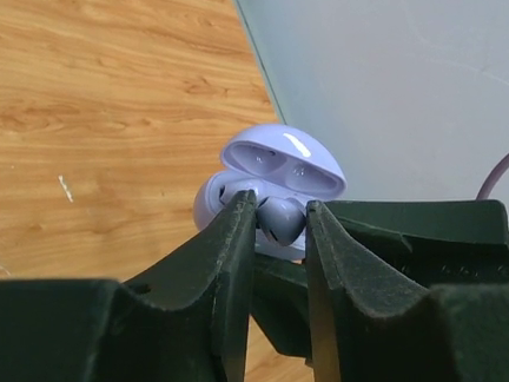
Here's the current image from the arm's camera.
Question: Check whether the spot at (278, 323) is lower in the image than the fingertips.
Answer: Yes

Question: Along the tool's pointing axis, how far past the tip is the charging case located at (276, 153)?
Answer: 0.019 meters

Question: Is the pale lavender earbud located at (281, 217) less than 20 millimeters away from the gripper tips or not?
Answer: Yes

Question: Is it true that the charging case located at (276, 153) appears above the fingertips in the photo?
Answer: Yes

